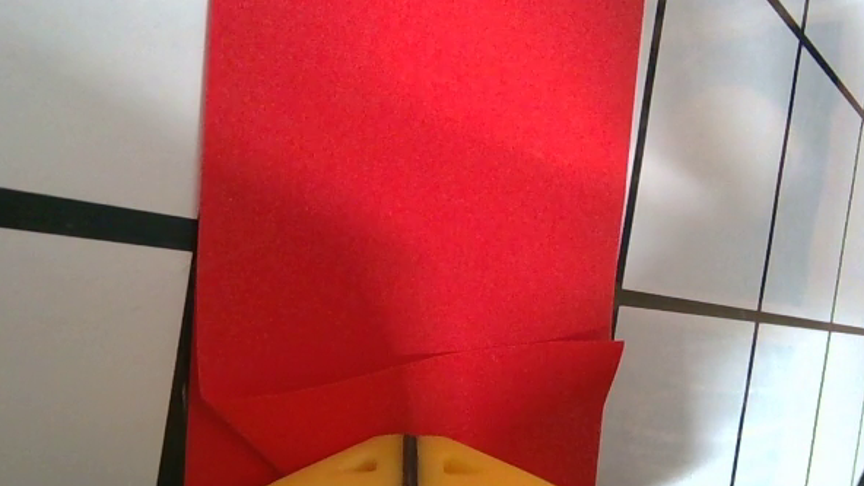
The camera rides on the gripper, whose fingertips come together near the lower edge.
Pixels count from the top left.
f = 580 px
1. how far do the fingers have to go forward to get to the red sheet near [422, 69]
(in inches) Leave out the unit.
1.0
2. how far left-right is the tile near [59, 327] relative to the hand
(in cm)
left 3.8
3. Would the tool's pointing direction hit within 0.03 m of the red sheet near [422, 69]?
no
